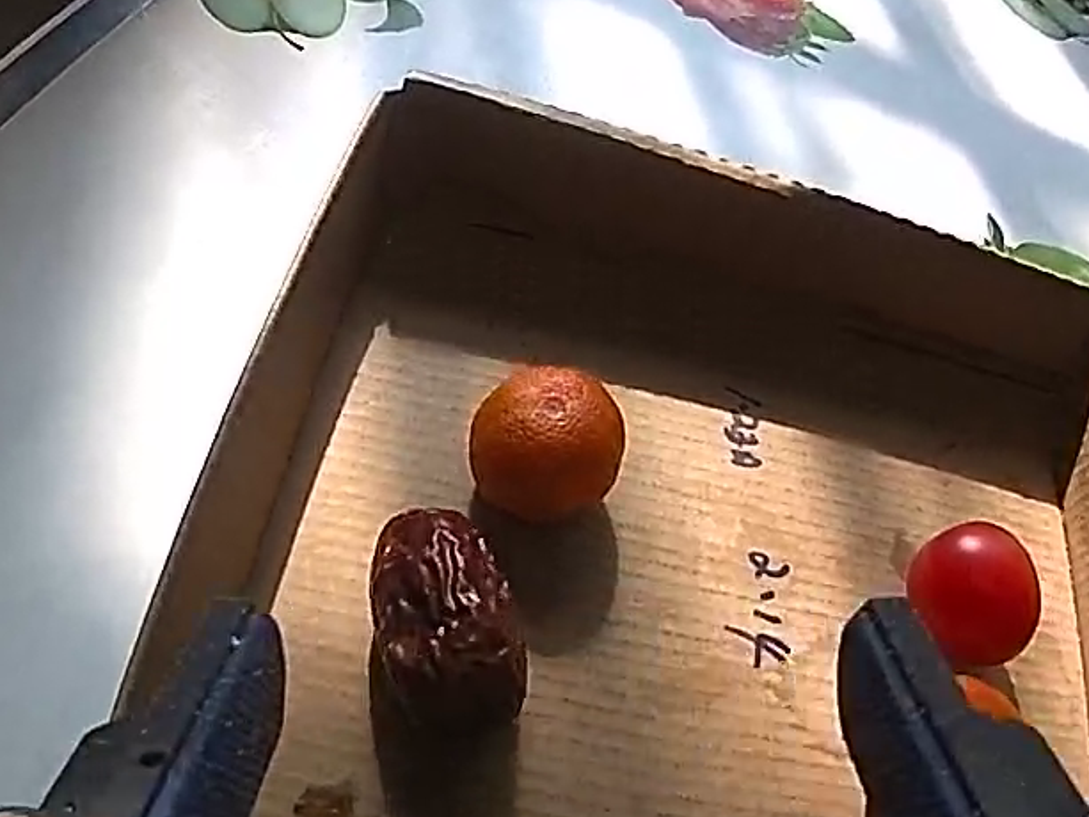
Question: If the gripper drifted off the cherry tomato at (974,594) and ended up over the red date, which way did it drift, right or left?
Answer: Left.

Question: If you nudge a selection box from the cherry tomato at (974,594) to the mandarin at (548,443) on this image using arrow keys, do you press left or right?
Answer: Left.

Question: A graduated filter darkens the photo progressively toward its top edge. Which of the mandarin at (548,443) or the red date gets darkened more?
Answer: The mandarin.

